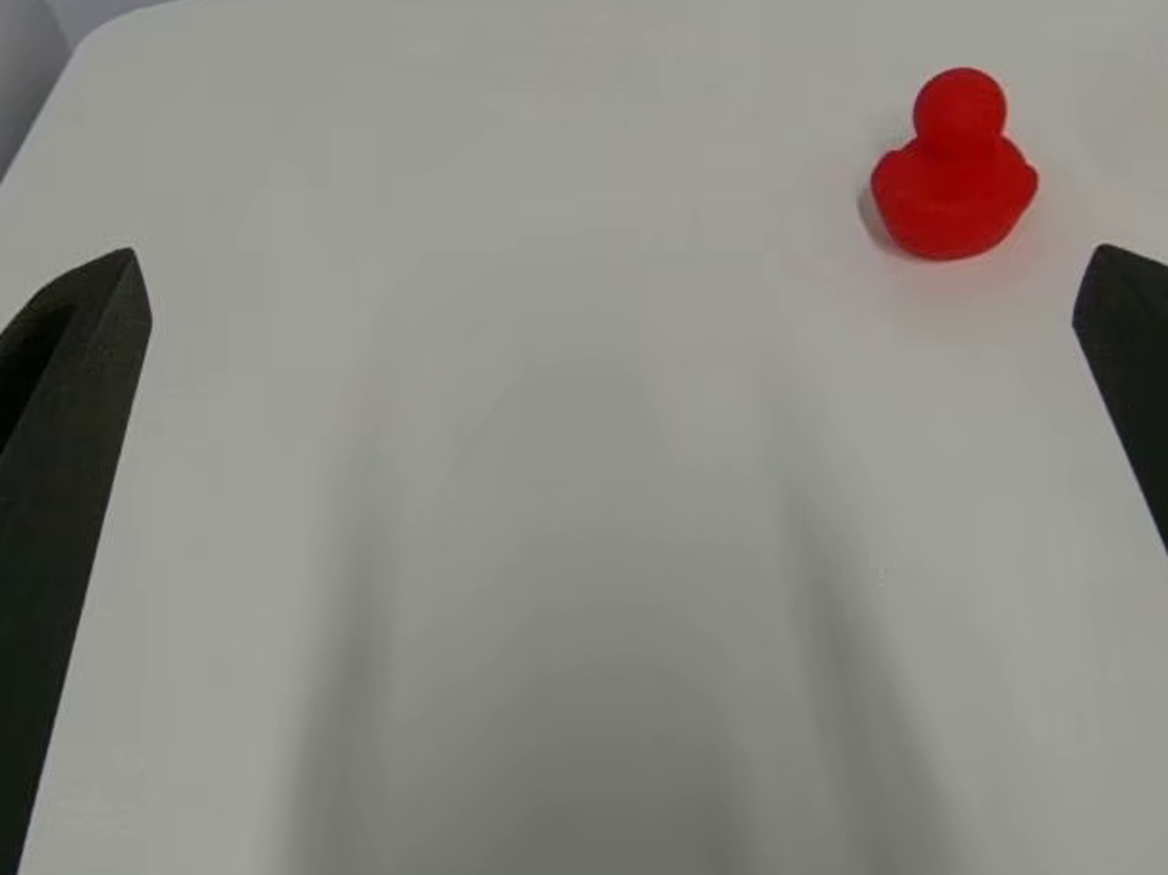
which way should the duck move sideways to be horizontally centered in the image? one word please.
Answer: Left
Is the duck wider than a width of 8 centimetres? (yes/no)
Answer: No
